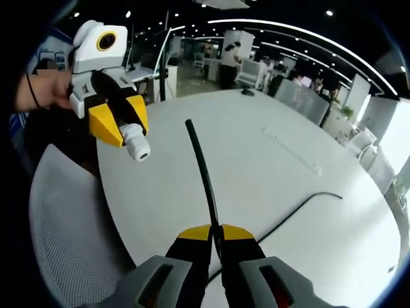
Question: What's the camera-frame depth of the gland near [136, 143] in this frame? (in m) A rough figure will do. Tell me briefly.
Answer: The gland near [136, 143] is at a depth of 0.10 m.

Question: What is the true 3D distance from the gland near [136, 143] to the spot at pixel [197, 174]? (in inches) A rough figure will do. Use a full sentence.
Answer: The spot at pixel [197, 174] lies at a distance from the gland near [136, 143] of about 9 in.

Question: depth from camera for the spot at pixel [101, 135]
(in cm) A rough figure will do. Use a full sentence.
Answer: The distance from the camera to the spot at pixel [101, 135] is 9 cm.

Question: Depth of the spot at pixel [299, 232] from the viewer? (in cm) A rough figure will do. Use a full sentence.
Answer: Looking through the camera, the spot at pixel [299, 232] is about 24 cm away.

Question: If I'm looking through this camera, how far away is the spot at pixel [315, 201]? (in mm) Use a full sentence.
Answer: The camera is separated from the spot at pixel [315, 201] by 305 mm.

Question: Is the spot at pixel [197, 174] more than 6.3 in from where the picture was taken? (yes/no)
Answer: Yes

